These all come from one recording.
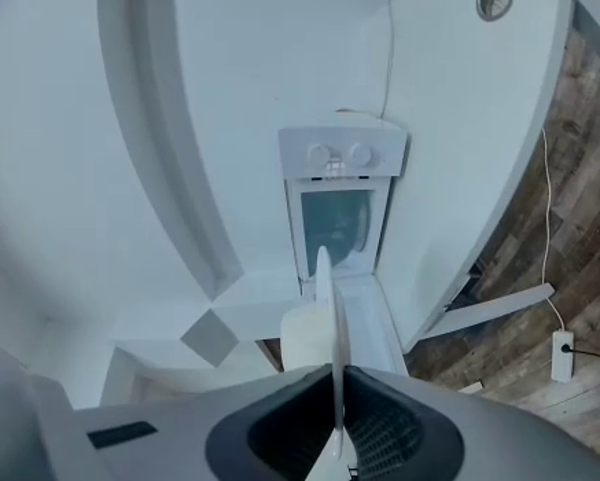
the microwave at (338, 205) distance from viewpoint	0.50 m
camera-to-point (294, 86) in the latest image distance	0.57 m
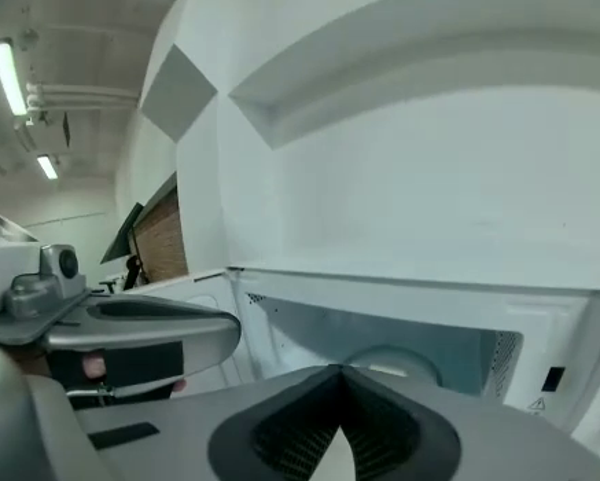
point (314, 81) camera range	0.53 m
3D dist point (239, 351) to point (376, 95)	0.58 m
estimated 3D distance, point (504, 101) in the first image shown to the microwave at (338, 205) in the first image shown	0.39 m
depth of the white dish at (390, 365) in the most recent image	0.29 m
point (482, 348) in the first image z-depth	0.84 m
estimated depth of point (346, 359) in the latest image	0.34 m
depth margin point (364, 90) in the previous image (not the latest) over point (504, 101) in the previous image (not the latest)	0.43 m
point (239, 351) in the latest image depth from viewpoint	0.26 m
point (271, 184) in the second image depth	0.67 m
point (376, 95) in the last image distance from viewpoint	0.42 m
